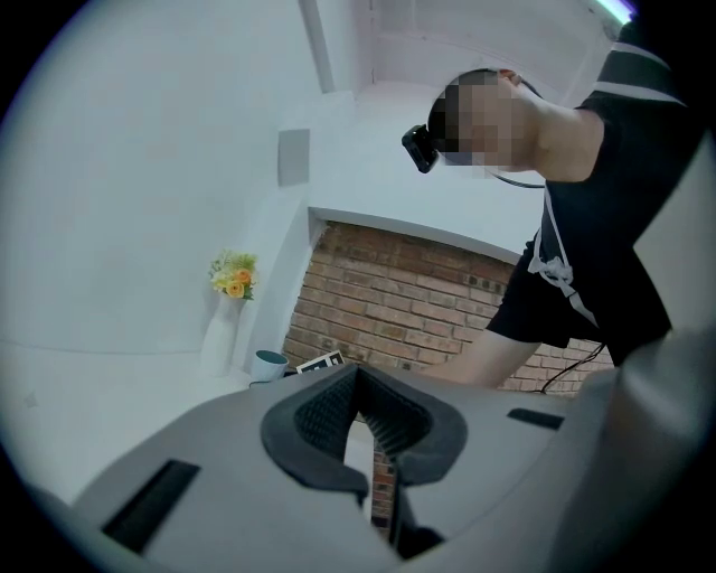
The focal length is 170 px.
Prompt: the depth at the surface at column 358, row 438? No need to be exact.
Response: 320 mm

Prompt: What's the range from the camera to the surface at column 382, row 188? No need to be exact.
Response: 610 mm

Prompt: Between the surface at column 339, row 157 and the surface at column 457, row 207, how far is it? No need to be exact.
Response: 516 mm

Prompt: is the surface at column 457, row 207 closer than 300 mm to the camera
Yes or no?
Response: no

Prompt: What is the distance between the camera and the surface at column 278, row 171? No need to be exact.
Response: 579 mm

